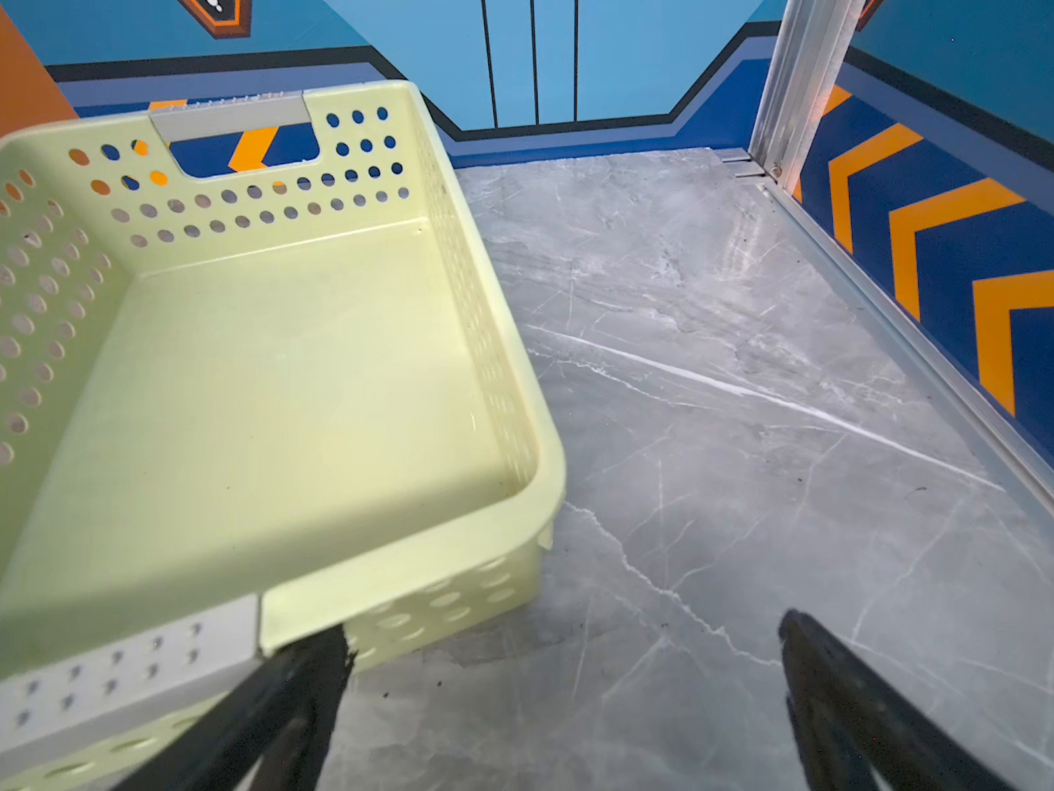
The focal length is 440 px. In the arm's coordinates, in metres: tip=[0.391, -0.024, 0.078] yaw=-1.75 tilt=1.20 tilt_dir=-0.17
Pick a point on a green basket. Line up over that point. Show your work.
Green basket: pixel (217, 205)
Going straight down, the gripper lands at: (565, 702)
Offset right in the picture ≈ -0.200 m
Offset up in the picture ≈ 0.213 m
Picture right, in the arm's axes = (cos(yaw), sin(yaw)) = (cos(-1.75), sin(-1.75)) = (-0.178, -0.984)
Picture up, in the arm's axes = (-sin(yaw), cos(yaw)) = (0.984, -0.178)
Move = offset right × picture right + offset up × picture up = -0.200 × (-0.178, -0.984) + 0.213 × (0.984, -0.178) = (0.245, 0.159) m
Target = tip + move = (0.391, -0.024) + (0.245, 0.159) = (0.636, 0.135) m
Distance to move = √(0.245² + 0.159²) = 0.292 m
Lined up to begin with (within 0.02 m)? 0.292 ≥ 0.02, so no
